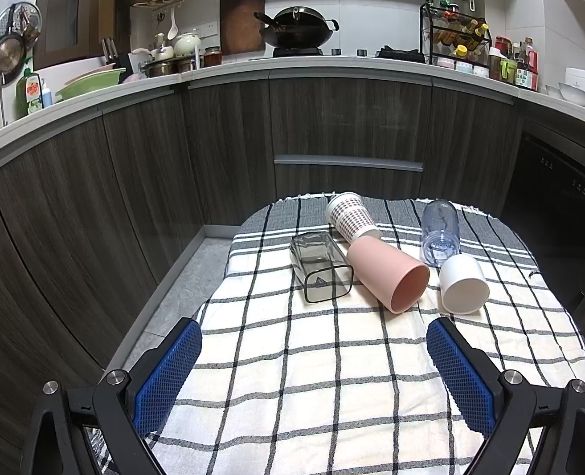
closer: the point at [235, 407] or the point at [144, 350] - The point at [235, 407].
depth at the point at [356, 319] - 13 inches.
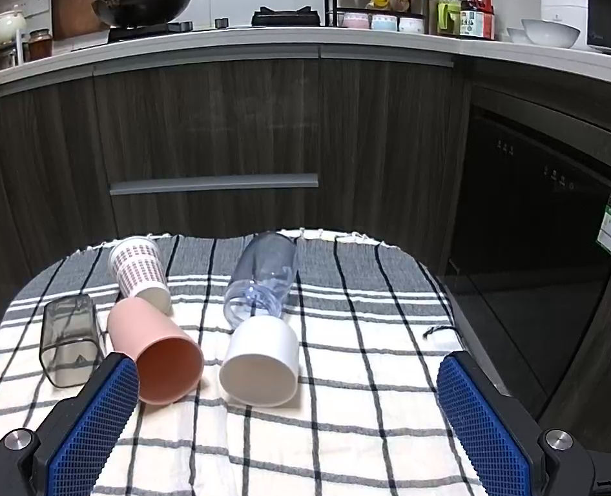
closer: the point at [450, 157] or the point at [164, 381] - The point at [164, 381].
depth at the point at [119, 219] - 42 inches.
